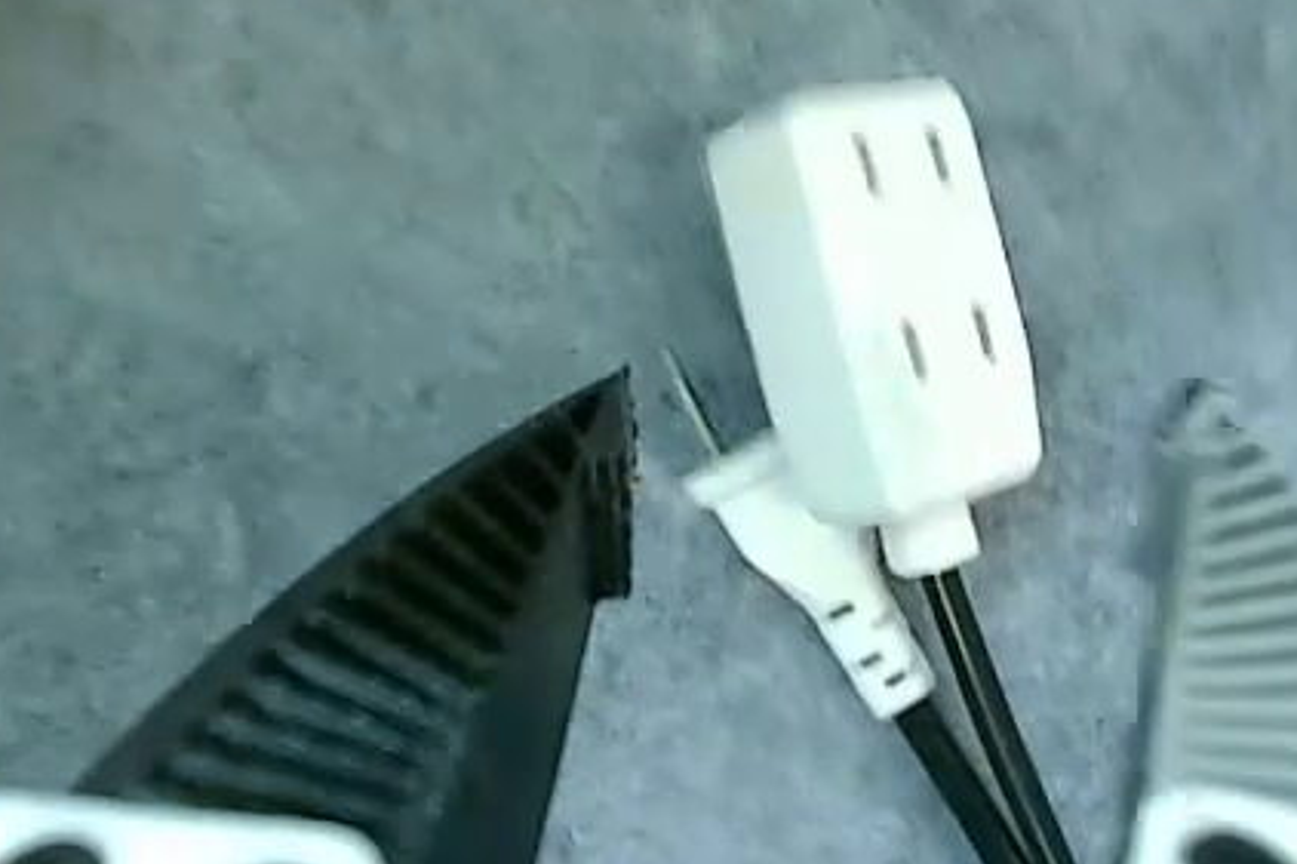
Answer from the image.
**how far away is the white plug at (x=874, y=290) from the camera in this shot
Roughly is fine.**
approx. 151 mm

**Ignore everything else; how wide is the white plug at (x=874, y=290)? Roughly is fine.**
approx. 30 mm

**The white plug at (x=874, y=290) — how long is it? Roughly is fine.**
approx. 56 mm

